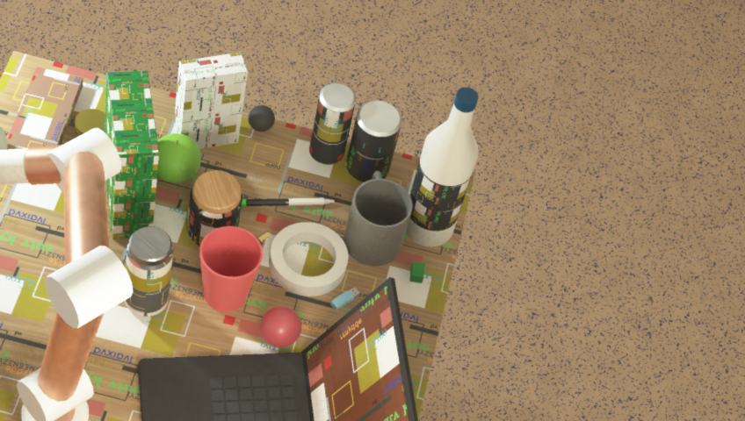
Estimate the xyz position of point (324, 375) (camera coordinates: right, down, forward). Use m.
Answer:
(-0.064, 0.220, 2.310)

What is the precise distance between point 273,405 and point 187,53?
168.4 cm

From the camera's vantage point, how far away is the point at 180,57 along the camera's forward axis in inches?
151.55

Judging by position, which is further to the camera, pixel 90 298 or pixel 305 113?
pixel 305 113

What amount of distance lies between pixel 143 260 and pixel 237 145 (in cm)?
36.1

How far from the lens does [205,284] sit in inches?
93.27

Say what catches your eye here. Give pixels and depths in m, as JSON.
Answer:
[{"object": "cup", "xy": [228, 261], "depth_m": 2.413}, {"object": "cap", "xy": [89, 121], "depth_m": 2.540}]

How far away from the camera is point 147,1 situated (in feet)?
12.896

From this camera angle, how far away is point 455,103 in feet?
7.563

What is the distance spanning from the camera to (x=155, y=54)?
3.843m

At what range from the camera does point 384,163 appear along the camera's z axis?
2.534 meters

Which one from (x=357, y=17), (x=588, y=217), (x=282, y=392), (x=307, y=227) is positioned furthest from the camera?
(x=357, y=17)

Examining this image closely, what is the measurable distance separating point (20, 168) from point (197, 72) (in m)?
0.326

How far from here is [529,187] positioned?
3.782m

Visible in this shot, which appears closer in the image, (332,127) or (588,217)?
(332,127)

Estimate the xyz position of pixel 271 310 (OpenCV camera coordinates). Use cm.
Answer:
(-13.7, 13.5, 235.9)

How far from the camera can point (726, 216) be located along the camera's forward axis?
12.521ft

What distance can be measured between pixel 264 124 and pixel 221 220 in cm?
22.7
